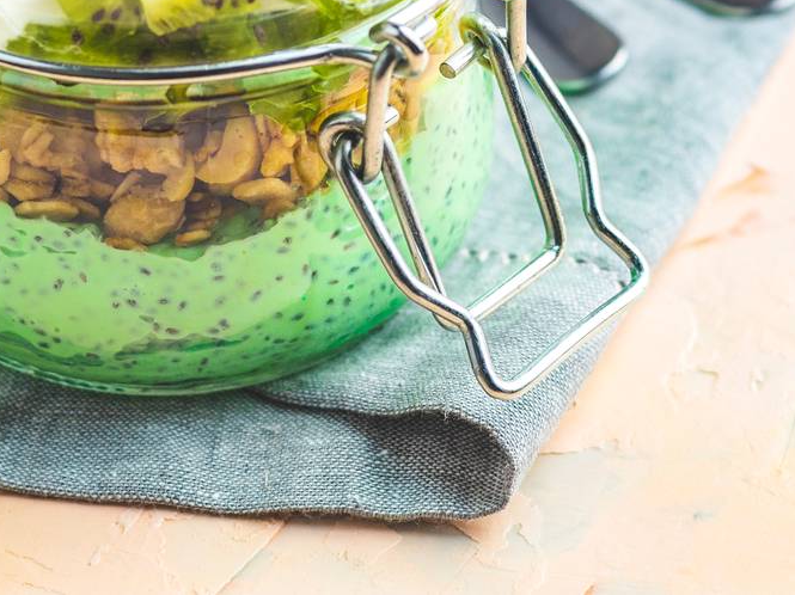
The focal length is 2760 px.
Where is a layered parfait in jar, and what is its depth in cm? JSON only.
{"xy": [153, 1], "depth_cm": 37.3}
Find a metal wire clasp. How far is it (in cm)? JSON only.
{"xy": [387, 167], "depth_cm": 38.4}
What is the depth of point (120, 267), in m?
0.389
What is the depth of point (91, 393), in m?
0.418
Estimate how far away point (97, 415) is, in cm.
41.4
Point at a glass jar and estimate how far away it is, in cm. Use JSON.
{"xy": [205, 117], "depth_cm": 38.6}
